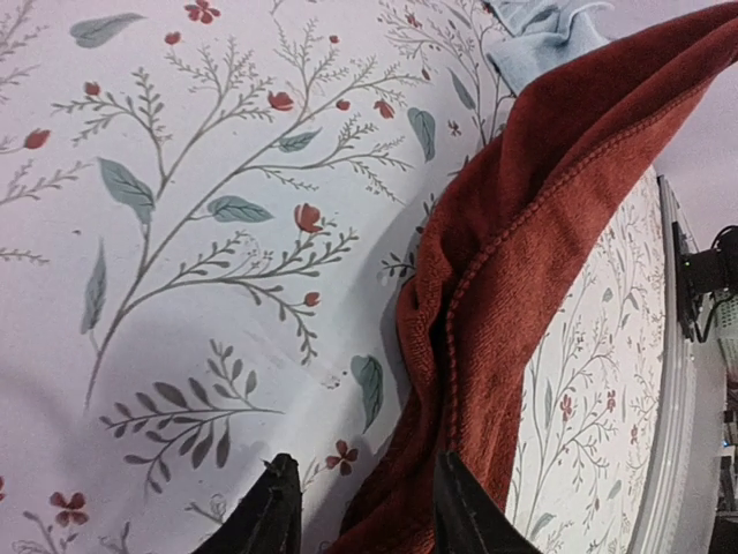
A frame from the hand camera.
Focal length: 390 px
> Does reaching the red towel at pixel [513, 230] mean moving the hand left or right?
right
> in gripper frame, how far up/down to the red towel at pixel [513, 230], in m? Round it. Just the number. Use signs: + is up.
0.04
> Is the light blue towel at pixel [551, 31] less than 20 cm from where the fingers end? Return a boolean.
false
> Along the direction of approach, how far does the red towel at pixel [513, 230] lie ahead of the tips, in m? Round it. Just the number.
0.08
